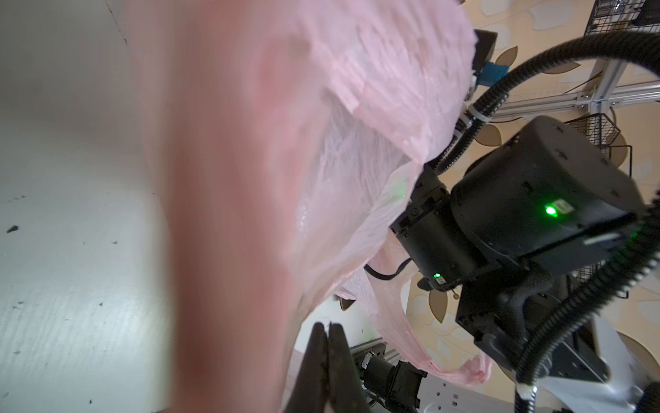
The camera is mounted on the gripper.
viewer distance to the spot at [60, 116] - 15 centimeters.
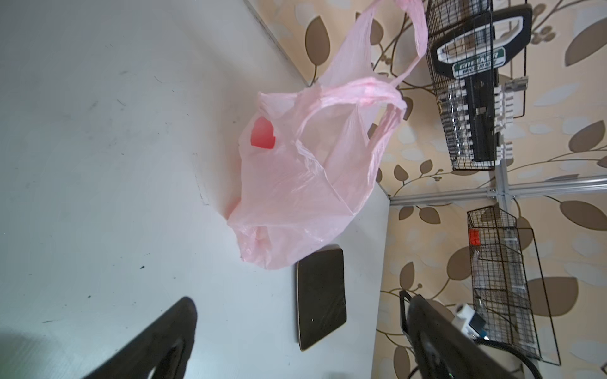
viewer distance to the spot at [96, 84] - 30 centimeters.
